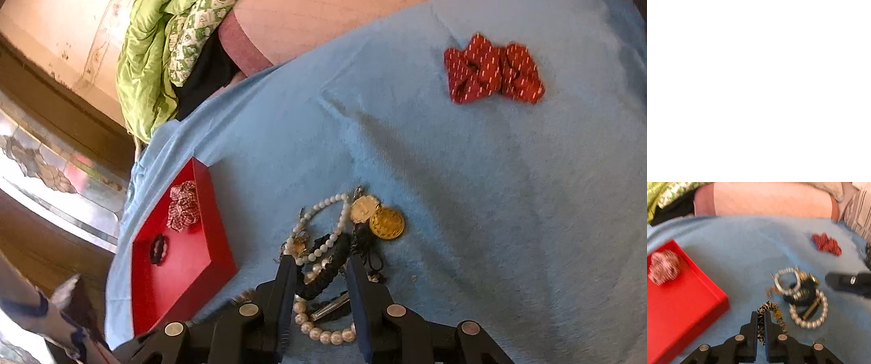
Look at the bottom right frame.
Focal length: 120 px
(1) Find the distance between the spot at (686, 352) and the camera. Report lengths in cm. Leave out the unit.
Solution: 10.3
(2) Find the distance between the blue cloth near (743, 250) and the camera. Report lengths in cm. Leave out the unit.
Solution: 25.7
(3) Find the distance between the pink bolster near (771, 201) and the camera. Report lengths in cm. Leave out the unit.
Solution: 44.5
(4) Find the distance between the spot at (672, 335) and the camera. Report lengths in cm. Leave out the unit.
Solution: 11.2
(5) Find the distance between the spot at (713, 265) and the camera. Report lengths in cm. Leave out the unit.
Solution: 21.9
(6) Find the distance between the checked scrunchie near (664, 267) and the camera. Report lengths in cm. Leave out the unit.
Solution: 16.2
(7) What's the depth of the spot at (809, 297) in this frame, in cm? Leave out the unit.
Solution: 16.3
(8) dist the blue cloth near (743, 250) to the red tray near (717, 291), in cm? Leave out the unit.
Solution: 13.0
